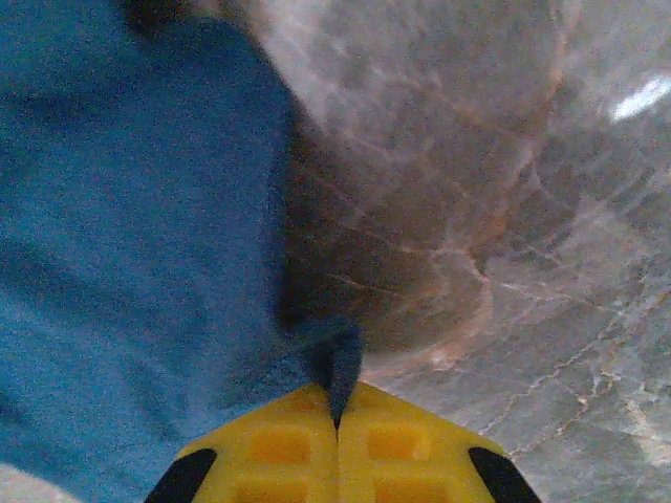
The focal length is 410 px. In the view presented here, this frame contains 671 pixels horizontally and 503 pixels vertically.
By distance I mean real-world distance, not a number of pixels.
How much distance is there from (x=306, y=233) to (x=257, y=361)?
35 mm

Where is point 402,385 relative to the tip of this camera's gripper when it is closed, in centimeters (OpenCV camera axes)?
(1.5, -0.2, 0.6)

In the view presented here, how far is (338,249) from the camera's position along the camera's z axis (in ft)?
0.274

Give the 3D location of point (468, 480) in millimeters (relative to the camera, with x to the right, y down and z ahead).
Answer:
(18, 32, 56)

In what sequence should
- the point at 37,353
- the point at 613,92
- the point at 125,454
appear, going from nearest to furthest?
the point at 613,92
the point at 37,353
the point at 125,454

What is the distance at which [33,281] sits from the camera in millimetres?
99

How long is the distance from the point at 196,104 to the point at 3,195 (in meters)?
0.053

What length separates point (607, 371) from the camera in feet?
0.275

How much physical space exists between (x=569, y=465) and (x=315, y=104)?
0.104 m

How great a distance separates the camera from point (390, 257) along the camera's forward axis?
0.082 meters

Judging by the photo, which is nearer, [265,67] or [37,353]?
[265,67]

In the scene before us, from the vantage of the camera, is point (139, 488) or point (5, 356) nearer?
point (5, 356)

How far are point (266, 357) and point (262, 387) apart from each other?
0.045 feet

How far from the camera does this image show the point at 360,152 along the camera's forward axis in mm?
72

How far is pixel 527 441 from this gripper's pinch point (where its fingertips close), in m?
0.048

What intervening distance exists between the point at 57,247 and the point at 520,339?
10.5 centimetres

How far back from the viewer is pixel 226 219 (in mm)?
81

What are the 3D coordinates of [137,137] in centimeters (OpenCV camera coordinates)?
(-3.7, -2.0, 7.5)

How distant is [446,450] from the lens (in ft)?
0.208

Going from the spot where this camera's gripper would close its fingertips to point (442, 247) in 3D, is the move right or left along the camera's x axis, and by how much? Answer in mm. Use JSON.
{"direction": "right", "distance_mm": 19}

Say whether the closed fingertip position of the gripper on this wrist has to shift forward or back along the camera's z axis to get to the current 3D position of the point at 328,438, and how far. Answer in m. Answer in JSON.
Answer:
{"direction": "back", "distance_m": 0.026}

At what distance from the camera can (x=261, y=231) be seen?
0.080m

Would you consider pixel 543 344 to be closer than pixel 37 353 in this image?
Yes

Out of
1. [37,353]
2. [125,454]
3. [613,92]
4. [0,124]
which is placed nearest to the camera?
[613,92]

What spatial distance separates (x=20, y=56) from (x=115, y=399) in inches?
3.62

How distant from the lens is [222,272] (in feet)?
0.286

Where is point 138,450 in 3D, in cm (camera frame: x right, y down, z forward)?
(-6.6, 6.6, 13.3)
